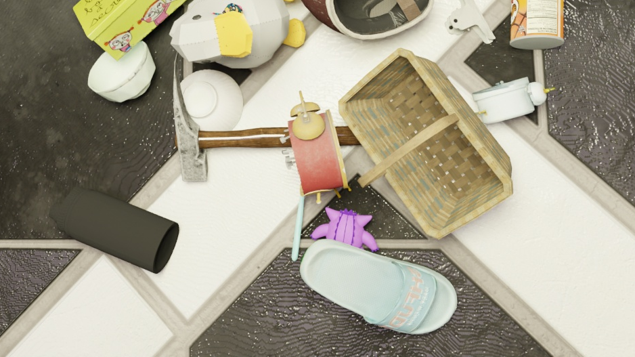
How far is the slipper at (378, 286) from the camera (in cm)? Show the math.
Edge pixels: (300, 266), (454, 311)
True size across the view: about 23.3 cm
Apparent size = sqrt((454 - 300)^2 + (311 - 266)^2) = 160 px
Focal length: about 620 px
Depth = focal length * true size / apparent size = 620 * 23.3 / 160 = 90.3 cm
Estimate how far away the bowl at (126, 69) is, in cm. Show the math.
Edge pixels: (87, 85), (155, 65)
True size across the view: about 11.8 cm
Apparent size = sqrt((155 - 87)^2 + (85 - 65)^2) = 71 px
Depth = focal length * true size / apparent size = 620 * 11.8 / 71 = 103.0 cm
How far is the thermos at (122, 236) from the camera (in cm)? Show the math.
Edge pixels: (55, 204), (172, 254)
True size across the view: about 20.4 cm
Apparent size = sqrt((172 - 55)^2 + (254 - 204)^2) = 127 px
Depth = focal length * true size / apparent size = 620 * 20.4 / 127 = 99.6 cm
